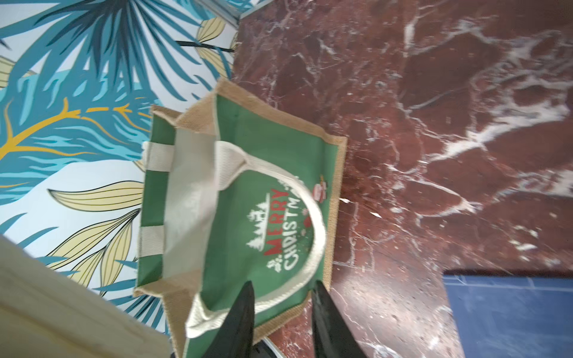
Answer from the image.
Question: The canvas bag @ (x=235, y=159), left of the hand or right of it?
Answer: left

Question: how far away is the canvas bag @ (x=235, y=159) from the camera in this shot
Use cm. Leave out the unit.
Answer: 17.6

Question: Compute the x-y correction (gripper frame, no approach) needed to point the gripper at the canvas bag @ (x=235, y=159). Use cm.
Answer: left 4.1, up 2.1

